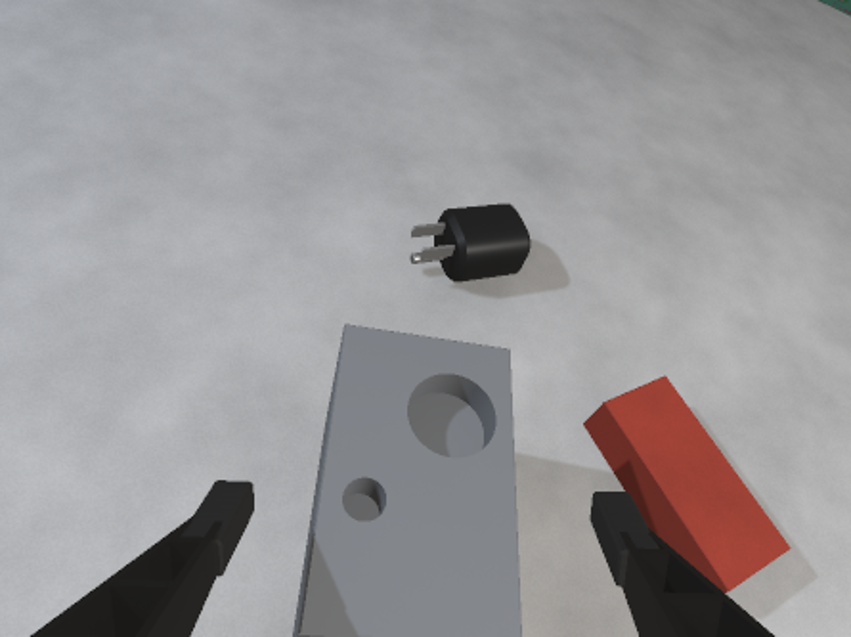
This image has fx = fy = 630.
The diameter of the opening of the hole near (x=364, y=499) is 1 cm.
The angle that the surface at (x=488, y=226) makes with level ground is 2°.
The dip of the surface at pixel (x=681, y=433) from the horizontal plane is 0°.
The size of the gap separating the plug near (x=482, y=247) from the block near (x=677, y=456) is 7 cm.
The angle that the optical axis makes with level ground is 54°.
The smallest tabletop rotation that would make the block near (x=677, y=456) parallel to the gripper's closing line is 61°.
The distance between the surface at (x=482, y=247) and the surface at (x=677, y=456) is 11 cm.
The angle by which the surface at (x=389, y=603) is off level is 0°.
